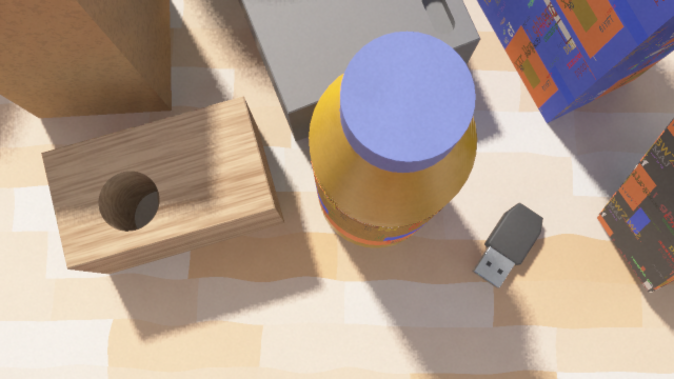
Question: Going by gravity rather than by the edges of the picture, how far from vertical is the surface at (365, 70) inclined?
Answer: 90 deg.

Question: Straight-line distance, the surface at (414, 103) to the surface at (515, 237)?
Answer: 13.4 centimeters.

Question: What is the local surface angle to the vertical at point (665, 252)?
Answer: 0 deg.

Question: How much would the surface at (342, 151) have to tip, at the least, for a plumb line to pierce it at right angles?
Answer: 68 deg.

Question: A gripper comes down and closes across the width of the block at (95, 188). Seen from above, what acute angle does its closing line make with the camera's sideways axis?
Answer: 74 deg.

